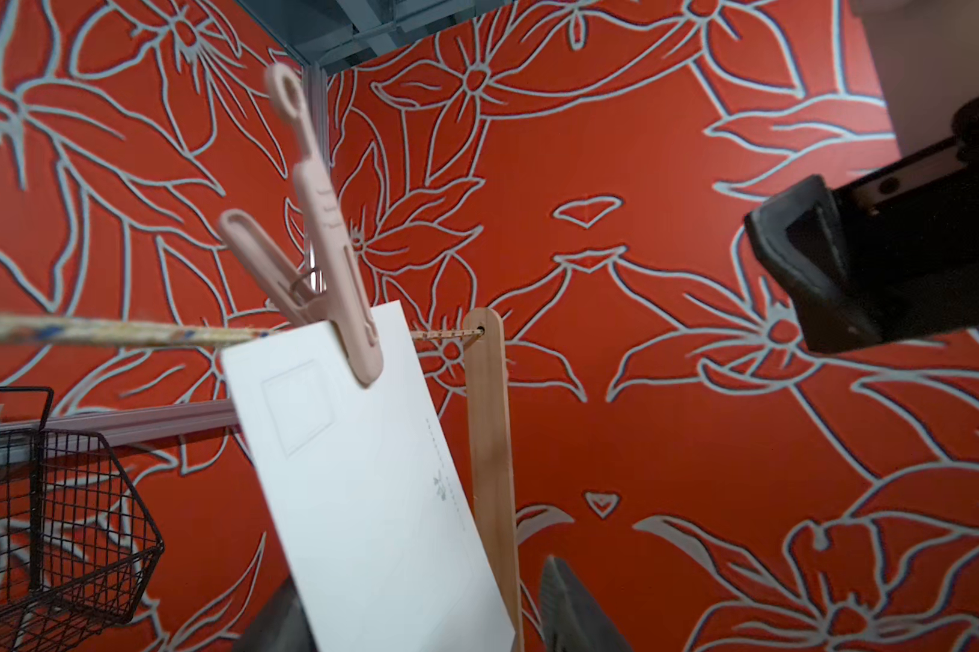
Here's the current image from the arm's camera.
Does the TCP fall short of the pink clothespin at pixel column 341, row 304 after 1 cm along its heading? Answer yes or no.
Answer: Yes
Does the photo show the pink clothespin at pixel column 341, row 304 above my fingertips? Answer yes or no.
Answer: Yes.
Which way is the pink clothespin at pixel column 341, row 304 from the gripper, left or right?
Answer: It's left for the pink clothespin at pixel column 341, row 304.
